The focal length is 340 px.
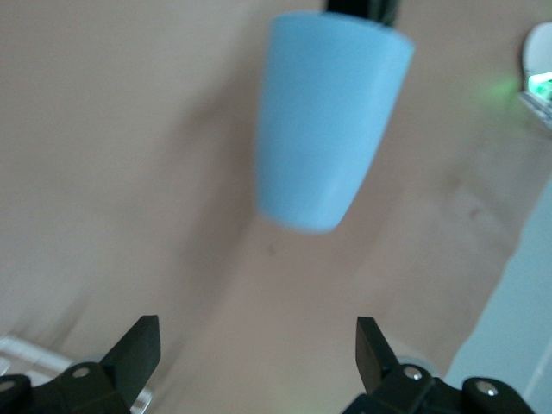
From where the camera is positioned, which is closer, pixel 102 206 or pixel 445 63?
pixel 102 206

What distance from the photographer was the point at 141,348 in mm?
131

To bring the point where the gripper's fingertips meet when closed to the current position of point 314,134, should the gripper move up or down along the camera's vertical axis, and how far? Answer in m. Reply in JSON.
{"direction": "up", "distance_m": 0.120}

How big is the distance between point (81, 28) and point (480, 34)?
2.332 feet

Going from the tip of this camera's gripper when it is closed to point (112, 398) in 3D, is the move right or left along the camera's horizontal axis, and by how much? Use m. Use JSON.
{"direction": "left", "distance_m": 0.033}

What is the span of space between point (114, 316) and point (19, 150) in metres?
0.266

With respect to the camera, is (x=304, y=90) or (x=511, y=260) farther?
(x=511, y=260)

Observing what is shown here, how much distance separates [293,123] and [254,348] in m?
0.447

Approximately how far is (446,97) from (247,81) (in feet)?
1.300

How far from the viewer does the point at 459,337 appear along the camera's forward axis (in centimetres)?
72.5

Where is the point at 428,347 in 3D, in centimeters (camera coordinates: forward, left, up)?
(70.0, -31.6, -28.8)

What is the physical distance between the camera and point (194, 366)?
0.548 meters

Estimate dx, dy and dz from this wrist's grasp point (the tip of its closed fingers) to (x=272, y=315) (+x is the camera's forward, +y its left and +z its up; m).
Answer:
(0.417, 0.001, -0.120)

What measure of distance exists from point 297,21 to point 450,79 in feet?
1.742

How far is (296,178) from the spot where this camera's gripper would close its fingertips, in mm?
138

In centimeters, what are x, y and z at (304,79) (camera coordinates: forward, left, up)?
(24.7, -1.9, 9.7)

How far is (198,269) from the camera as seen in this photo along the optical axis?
533 millimetres

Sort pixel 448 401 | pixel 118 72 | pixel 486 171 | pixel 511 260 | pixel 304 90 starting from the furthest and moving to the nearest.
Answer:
pixel 511 260, pixel 486 171, pixel 118 72, pixel 304 90, pixel 448 401

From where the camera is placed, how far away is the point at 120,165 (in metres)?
0.481

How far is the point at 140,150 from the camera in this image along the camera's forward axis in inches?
19.20

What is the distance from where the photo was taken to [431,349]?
27.70 inches

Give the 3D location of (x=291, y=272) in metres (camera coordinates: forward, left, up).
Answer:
(0.585, -0.022, -0.109)

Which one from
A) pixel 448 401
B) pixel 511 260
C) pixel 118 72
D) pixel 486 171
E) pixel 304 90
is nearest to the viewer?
pixel 448 401

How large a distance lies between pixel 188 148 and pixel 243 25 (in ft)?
0.689

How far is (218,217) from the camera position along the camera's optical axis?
0.535 metres

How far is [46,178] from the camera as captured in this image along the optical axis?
0.454 metres

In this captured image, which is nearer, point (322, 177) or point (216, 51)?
point (322, 177)
